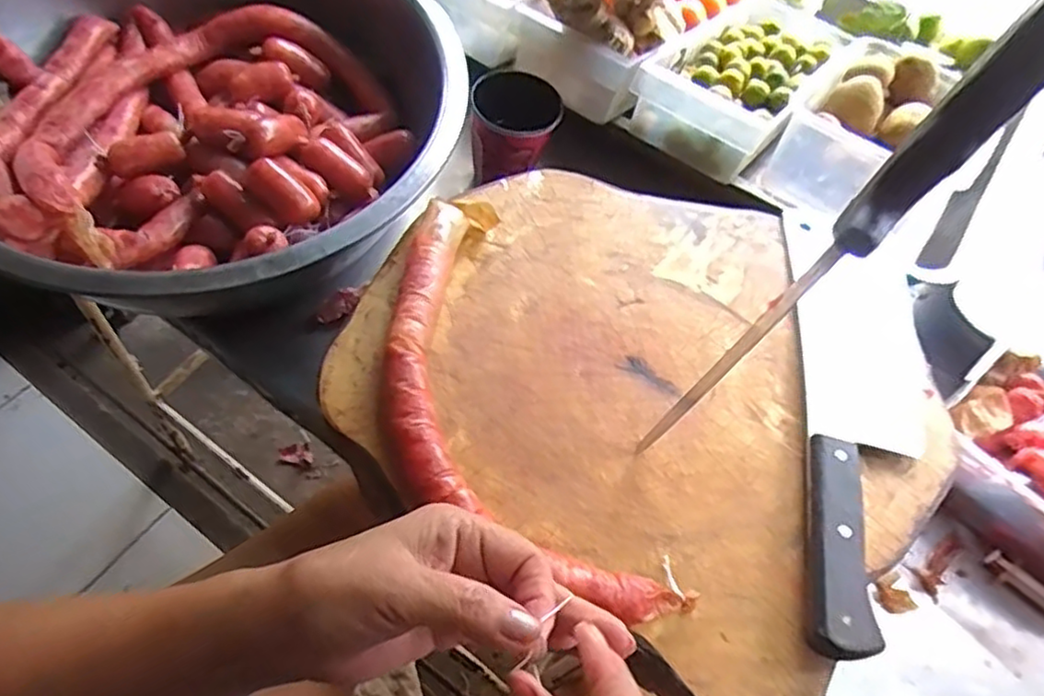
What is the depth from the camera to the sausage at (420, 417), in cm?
42.6
